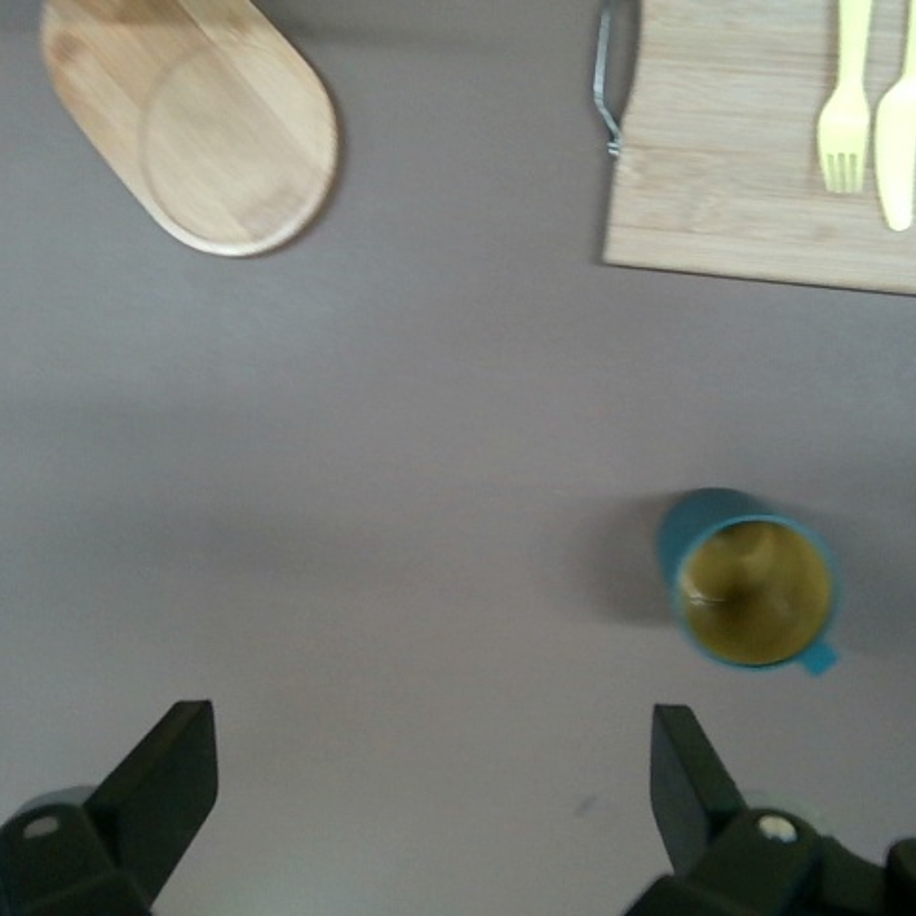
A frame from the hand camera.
Give the two-axis move, ignoring depth, that centers the gripper on the cutting board @ x=722, y=195. Tell me briefly. -> Move 15.0 centimeters to the right and 19.5 centimeters up.
left or right for the cup
Tell me briefly. -> For the cup, it's right.
Along the gripper's pointing direction, how far is the fingertip plane from the cup? Tell me briefly. -> Around 29.0 centimeters to go.
